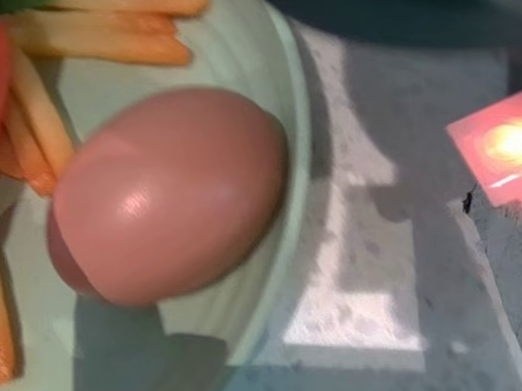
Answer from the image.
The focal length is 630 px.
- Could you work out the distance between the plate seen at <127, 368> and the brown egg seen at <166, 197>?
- The straight-line distance between the plate seen at <127, 368> and the brown egg seen at <166, 197> is 50 mm.
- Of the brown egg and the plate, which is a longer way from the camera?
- Measured from the camera, the farther of the brown egg and the plate is the plate.
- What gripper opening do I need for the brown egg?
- The breadth of the brown egg is about 59 mm.
